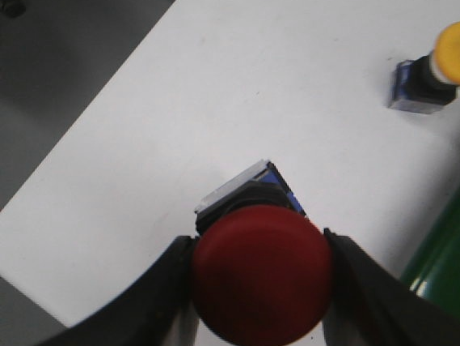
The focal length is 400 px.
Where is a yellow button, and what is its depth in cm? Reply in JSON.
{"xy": [453, 64], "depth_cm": 22.7}
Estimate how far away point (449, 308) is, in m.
0.216
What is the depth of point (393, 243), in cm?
28.6
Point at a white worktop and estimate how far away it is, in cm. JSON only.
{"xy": [202, 116], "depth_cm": 29.3}
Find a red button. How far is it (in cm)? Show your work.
Pixel: (263, 287)
Edges: (192, 277), (331, 277)
Apparent size = 331 − 192 = 139 px
Physical size ≈ 3.5 cm
Distance from the camera = focal length × physical size / apparent size = 400 × 3.5 / 139 = 10.1 cm
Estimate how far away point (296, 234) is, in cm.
10.4
